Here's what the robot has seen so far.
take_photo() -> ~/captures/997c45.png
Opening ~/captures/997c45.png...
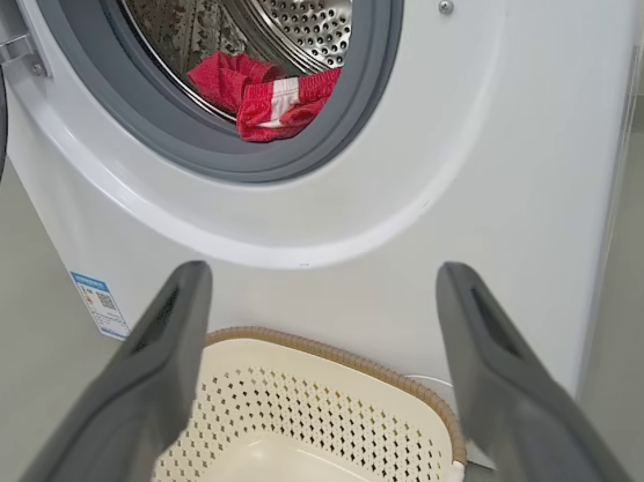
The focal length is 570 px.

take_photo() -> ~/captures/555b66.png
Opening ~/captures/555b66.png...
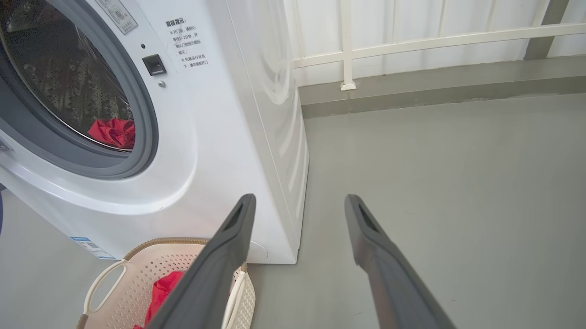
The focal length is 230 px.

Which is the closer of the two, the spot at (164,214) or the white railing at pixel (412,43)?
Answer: spot at (164,214)
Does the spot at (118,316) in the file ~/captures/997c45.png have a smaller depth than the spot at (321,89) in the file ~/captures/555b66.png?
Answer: yes
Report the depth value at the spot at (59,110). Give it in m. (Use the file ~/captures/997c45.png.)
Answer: 0.539
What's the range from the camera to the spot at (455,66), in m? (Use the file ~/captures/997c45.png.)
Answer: 0.336
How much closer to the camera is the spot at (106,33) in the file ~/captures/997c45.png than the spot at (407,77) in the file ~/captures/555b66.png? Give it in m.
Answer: 0.555
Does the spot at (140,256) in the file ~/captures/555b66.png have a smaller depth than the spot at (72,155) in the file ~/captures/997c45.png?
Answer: yes
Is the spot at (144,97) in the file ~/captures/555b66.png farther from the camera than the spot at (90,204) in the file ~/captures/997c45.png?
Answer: no
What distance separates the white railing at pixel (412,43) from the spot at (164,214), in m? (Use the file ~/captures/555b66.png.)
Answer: 1.074
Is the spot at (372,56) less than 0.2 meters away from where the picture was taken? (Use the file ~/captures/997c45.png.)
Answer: no
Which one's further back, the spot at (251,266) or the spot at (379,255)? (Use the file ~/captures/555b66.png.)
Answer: spot at (251,266)
